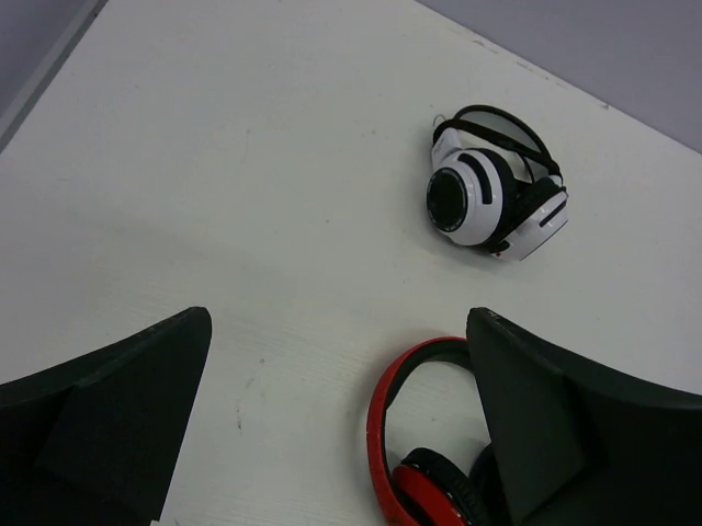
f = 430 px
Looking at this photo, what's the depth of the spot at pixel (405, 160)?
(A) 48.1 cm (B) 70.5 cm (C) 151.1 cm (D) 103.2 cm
(A) 48.1 cm
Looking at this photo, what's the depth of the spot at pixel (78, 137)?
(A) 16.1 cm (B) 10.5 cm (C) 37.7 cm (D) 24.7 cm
(C) 37.7 cm
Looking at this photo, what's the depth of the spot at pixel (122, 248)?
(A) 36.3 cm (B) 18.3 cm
(A) 36.3 cm
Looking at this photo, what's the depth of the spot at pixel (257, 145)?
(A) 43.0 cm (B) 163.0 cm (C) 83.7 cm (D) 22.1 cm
(A) 43.0 cm
